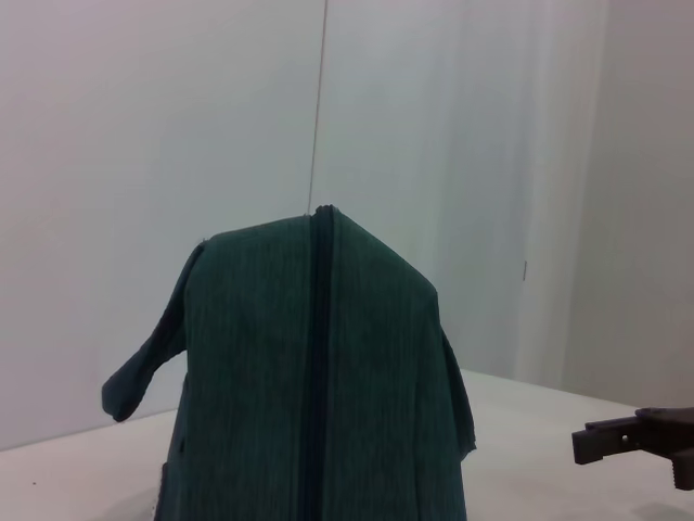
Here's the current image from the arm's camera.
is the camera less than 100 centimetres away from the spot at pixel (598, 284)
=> no
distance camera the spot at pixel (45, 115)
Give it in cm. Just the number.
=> 49.1
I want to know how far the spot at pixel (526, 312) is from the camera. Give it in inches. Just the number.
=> 52.0
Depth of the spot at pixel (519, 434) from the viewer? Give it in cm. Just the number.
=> 66.8
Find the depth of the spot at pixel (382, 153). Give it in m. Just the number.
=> 0.849
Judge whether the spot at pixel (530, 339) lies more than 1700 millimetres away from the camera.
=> no
